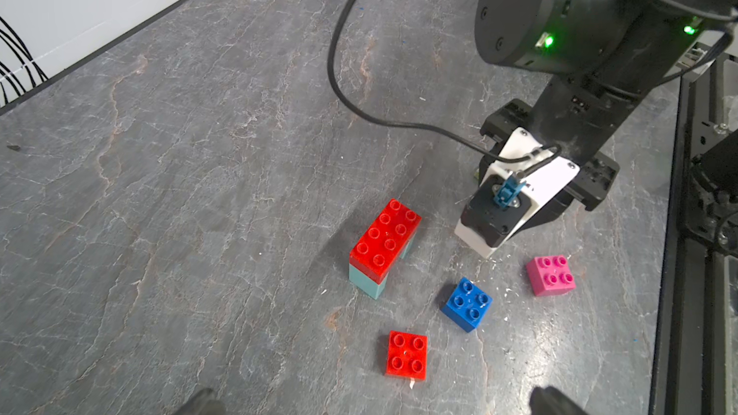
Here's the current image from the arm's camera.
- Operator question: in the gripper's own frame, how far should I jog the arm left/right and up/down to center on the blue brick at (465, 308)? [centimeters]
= 7.9 right; 11.4 down
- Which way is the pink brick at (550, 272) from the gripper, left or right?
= right
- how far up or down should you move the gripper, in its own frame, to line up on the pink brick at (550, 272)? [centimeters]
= 10.1 down
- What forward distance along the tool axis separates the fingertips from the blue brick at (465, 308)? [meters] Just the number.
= 0.162
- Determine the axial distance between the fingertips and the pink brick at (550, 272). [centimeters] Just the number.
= 19.5
